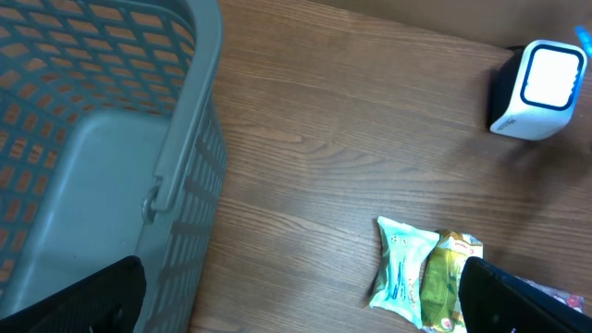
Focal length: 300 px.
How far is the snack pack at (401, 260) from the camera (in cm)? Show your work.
Physical size ≈ 11.6 cm
Endpoints: (392, 310), (409, 226)
Apparent size = √((409 - 392)² + (310 - 226)²) = 86 px
Depth = focal length × physical size / apparent size = 300 × 11.6 / 86 = 40.5 cm
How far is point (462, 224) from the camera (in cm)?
44.7
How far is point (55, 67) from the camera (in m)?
0.347
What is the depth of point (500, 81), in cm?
47.6
